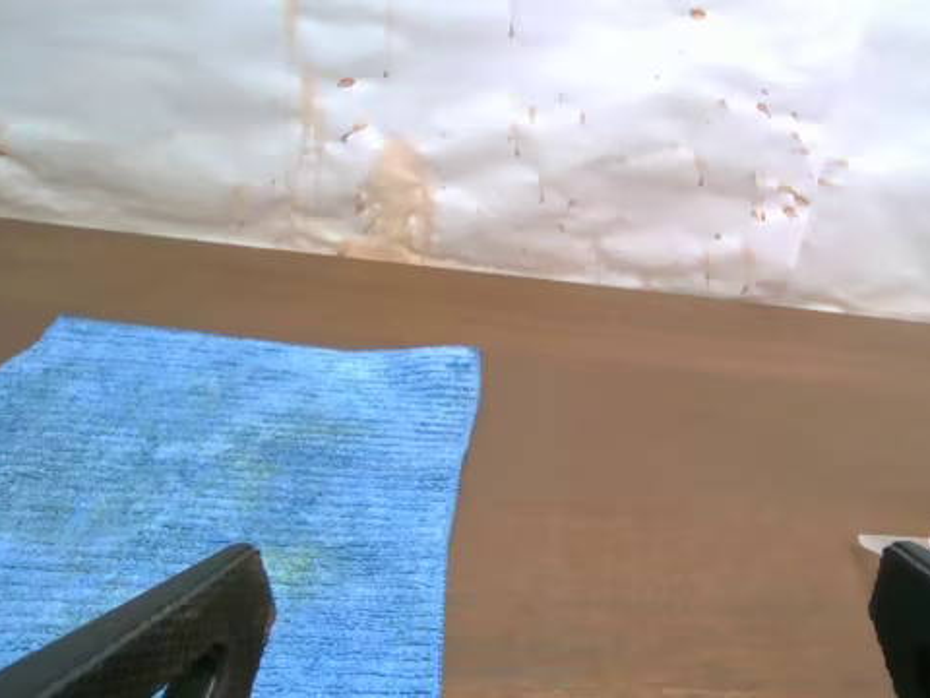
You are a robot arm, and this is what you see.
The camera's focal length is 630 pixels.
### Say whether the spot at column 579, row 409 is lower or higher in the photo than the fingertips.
Higher.

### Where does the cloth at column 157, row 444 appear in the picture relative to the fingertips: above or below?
Above.

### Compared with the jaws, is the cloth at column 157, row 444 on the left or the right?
Left.

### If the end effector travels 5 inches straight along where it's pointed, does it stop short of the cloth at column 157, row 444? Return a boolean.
True

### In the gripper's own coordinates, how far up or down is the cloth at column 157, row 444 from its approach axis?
5.1 inches down.

